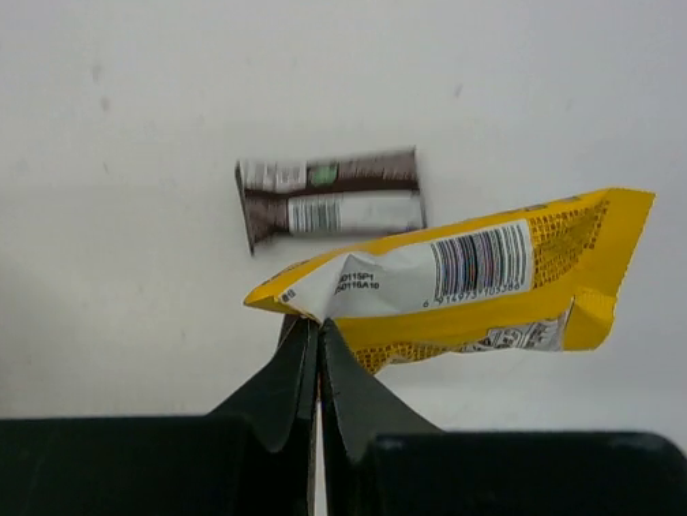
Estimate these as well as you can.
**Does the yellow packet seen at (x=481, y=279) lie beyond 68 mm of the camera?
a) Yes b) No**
a

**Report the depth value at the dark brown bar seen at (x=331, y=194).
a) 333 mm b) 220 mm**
a

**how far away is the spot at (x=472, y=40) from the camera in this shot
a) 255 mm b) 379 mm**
b

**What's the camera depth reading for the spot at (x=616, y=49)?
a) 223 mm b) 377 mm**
b

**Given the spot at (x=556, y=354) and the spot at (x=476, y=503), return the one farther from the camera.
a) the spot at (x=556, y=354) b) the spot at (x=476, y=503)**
a

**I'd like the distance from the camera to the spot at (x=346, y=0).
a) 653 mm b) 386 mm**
b

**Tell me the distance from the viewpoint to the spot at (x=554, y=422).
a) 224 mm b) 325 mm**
b

